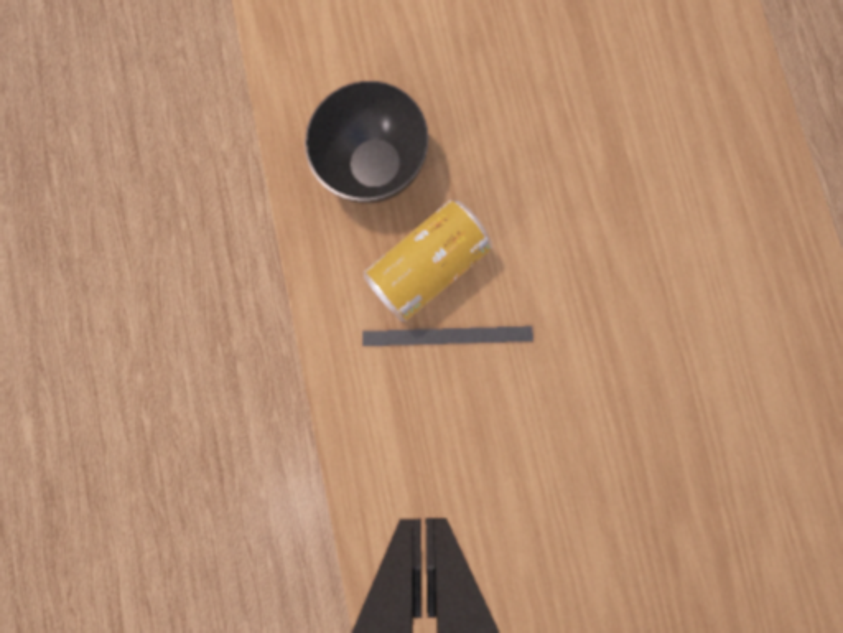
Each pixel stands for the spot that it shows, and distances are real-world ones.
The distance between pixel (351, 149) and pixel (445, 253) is 7.1in.
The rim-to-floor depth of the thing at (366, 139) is 2.2in.
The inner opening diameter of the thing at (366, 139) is 4.8in.
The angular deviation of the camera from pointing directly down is 7 deg.
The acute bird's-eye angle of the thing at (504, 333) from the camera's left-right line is 1 deg.
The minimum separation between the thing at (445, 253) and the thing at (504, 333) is 0.6in.
